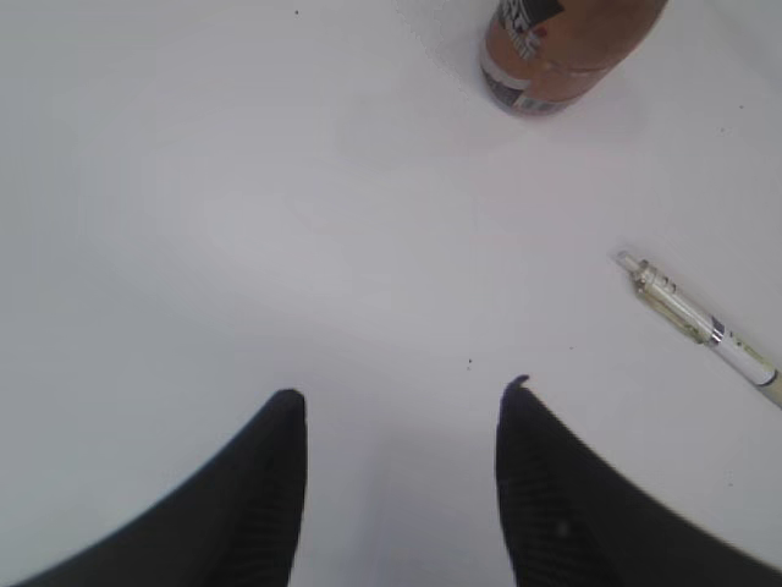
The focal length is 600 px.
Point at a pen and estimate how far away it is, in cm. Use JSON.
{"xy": [655, 287], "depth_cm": 29.2}
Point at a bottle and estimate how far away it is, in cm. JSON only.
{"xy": [546, 49], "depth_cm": 23.6}
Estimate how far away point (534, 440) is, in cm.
9.5
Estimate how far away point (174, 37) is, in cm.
28.7
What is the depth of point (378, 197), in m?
0.290
